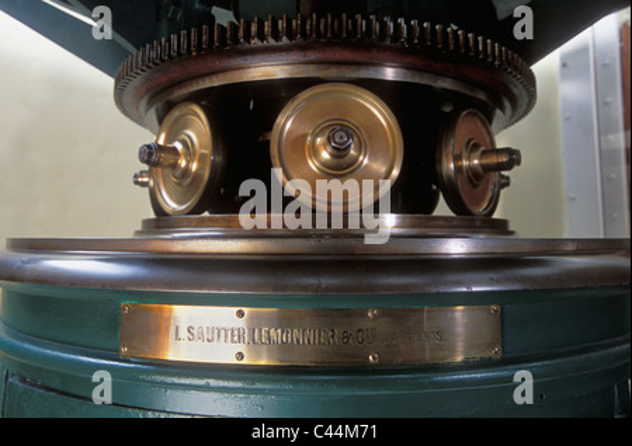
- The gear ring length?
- Probably 0.68 meters.
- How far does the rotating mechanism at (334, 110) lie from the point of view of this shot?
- 1.30 meters or so.
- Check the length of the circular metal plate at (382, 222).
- Best guess, 0.64 meters.
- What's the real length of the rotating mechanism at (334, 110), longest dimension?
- My estimate is 0.70 meters.
